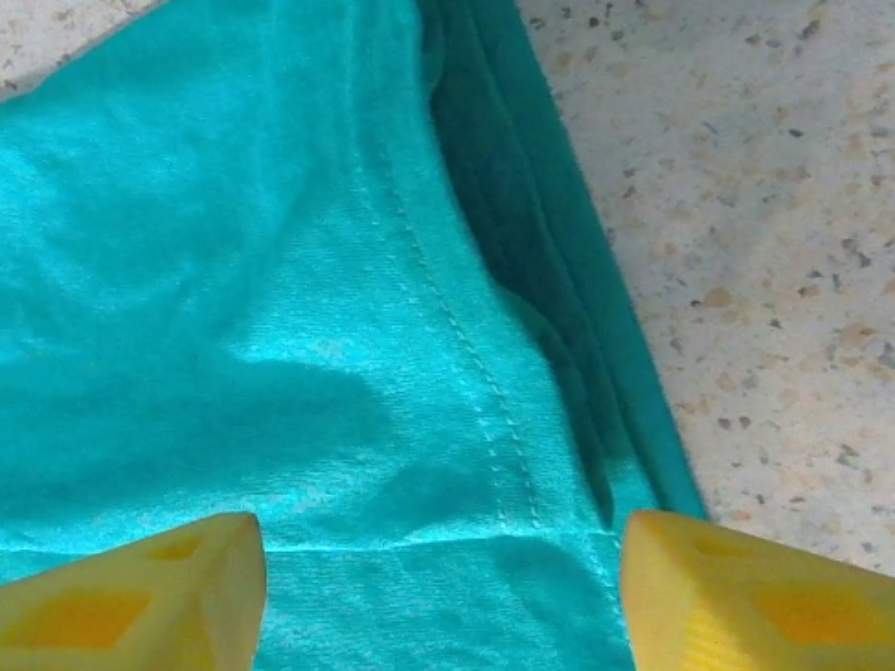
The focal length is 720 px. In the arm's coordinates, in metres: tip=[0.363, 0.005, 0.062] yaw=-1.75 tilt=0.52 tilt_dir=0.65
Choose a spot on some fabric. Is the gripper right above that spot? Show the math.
Fabric: at (274, 263)
Going straight down, the gripper lands at: (515, 462)
Gap right in the picture ≈ -0.052 m
Gap up in the picture ≈ 0.032 m
Picture right, in the arm's axes = (cos(yaw), sin(yaw)) = (cos(-1.75), sin(-1.75)) = (-0.178, -0.984)
Picture up, in the arm's axes = (-sin(yaw), cos(yaw)) = (0.984, -0.178)
Move = gap right × picture right + gap up × picture up = -0.052 × (-0.178, -0.984) + 0.032 × (0.984, -0.178) = (0.041, 0.045) m
Target = tip + move = (0.363, 0.005) + (0.041, 0.045) = (0.404, 0.050) m
Distance to move = √(0.041² + 0.045²) = 0.061 m
Lined up (within 0.02 m)? 0.061 ≥ 0.02, so no
